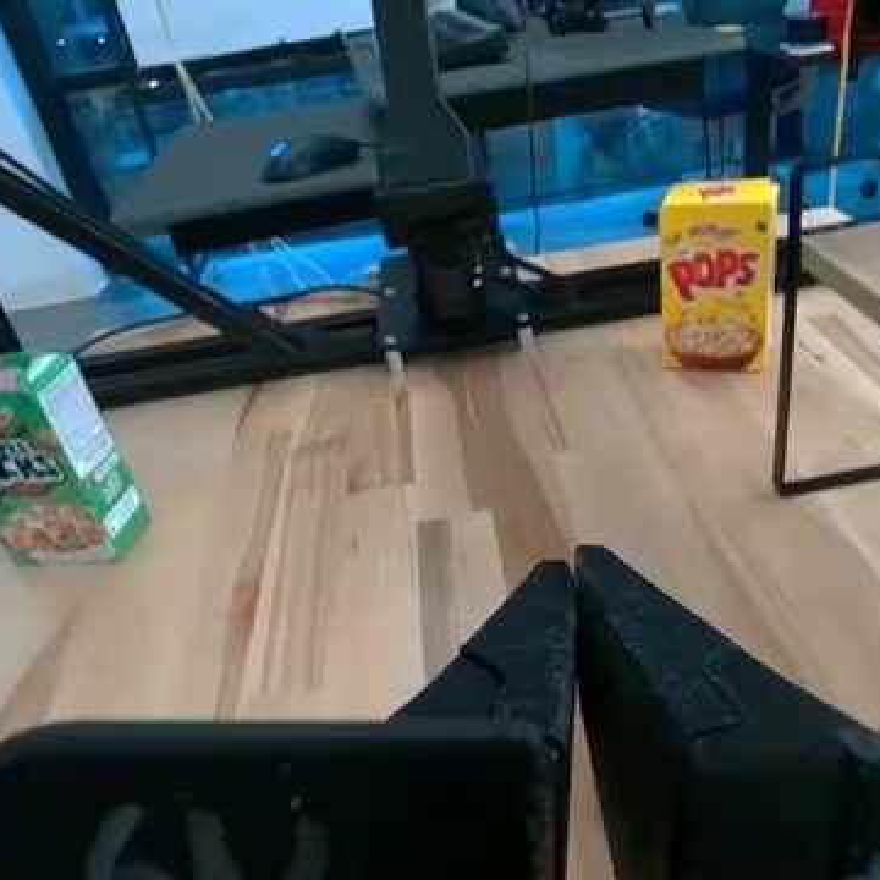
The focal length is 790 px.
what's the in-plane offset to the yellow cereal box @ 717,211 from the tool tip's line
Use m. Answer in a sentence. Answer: Translate 0.125 m right and 0.013 m up.
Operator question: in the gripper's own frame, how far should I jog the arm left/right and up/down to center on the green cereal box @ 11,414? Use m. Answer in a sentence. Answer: Move 0.269 m left and 0.077 m down.
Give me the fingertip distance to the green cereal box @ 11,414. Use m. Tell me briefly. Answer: 0.404 m.
